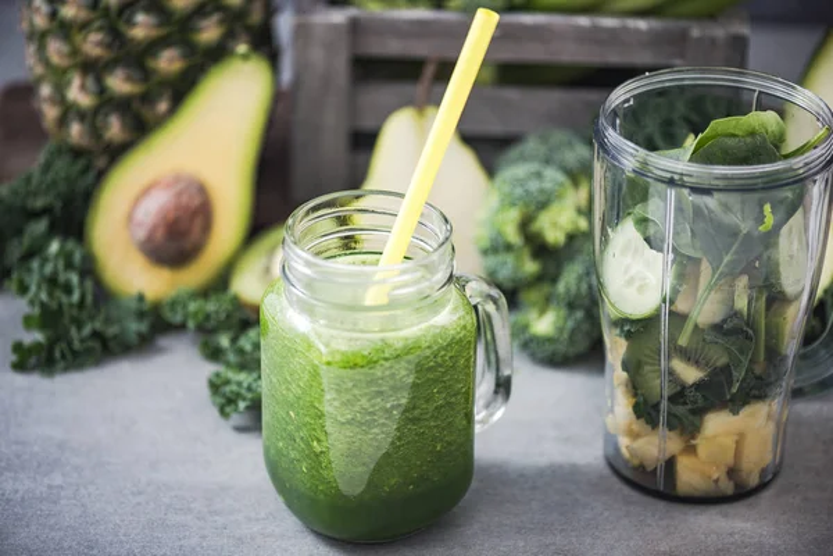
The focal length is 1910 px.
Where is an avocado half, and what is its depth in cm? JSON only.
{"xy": [183, 188], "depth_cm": 91.0}
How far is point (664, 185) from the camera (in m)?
0.750
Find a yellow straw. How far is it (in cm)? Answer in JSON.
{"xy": [436, 142], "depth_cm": 72.9}
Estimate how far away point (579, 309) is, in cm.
87.5
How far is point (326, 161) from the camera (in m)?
0.971
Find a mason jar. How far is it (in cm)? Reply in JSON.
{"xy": [375, 371], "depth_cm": 73.6}
